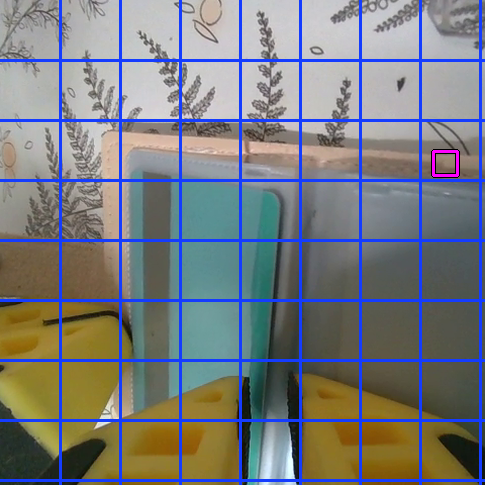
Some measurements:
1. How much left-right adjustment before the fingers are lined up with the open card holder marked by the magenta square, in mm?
Right 32mm.
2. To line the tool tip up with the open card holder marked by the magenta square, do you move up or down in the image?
Up.
